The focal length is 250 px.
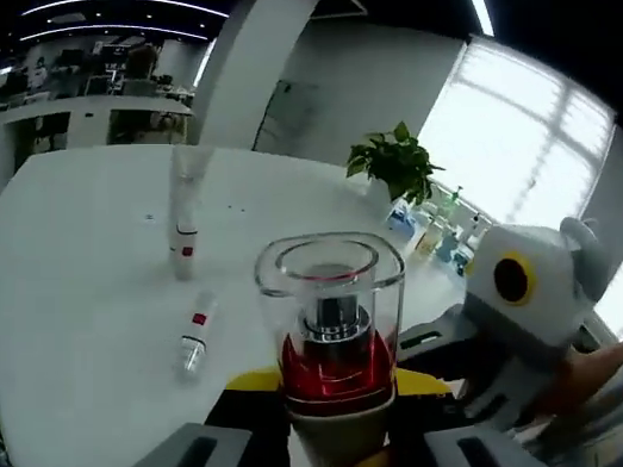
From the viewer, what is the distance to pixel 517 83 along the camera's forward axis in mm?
1437

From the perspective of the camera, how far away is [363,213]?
2.982 ft

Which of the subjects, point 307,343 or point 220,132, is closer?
point 307,343

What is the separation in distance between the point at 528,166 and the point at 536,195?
10.76 inches

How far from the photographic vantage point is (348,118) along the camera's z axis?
104.60 inches

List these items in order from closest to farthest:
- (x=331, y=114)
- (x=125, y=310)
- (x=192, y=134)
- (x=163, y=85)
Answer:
1. (x=125, y=310)
2. (x=192, y=134)
3. (x=331, y=114)
4. (x=163, y=85)

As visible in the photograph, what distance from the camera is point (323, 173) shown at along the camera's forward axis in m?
1.25

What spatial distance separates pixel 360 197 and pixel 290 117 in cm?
258.4

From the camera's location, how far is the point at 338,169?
1.50 meters

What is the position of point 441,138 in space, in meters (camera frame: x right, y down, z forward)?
(1.210, -0.930, 2.051)

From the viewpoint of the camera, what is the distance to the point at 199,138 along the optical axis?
239.5 cm

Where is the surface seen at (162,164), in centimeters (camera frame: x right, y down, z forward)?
(-46.7, -22.0, 66.8)

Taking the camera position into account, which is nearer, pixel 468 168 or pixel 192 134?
pixel 468 168

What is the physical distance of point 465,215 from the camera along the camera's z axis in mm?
1945

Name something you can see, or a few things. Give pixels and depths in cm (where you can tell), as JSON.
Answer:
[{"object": "potted plant", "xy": [393, 166], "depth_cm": 92.1}, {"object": "small bottle", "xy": [193, 338], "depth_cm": 23.5}, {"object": "white tube", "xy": [185, 219], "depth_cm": 30.3}, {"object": "white table", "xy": [72, 309]}, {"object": "pump bottle", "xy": [334, 344], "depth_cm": 6.8}]

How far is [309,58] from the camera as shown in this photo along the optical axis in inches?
114.47

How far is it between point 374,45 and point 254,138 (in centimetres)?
184.7

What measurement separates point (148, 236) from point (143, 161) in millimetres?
425
